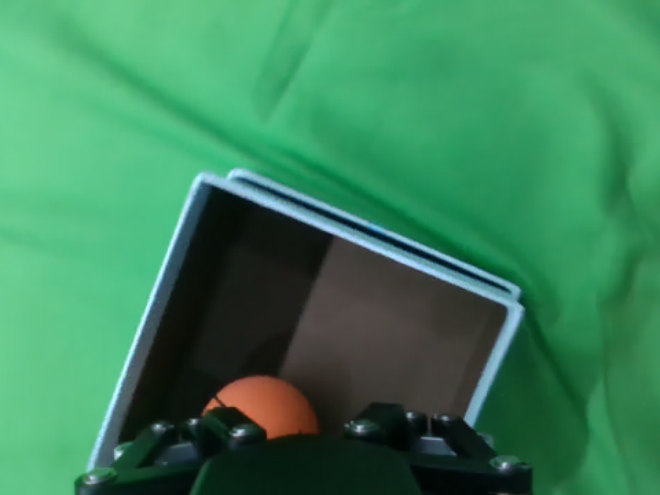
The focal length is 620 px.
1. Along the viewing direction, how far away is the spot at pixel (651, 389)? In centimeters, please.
30.5cm
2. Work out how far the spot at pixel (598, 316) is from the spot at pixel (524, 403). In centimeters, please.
5.6cm
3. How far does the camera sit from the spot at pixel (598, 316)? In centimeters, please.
30.9cm
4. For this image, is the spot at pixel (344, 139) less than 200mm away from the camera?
no
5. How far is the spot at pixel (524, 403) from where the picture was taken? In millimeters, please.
314mm
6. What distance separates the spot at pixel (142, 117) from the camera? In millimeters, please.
351mm
